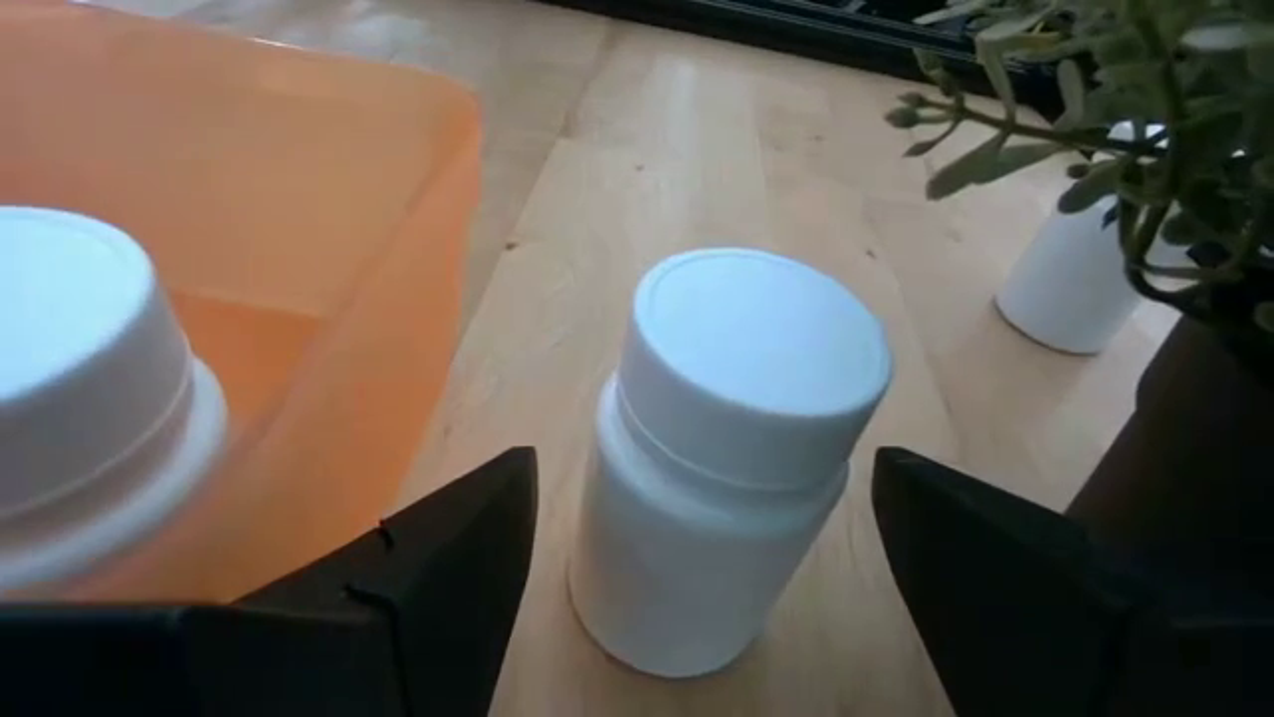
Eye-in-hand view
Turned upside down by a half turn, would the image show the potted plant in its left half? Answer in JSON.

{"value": "yes"}

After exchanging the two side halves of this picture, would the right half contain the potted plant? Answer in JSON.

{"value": "no"}

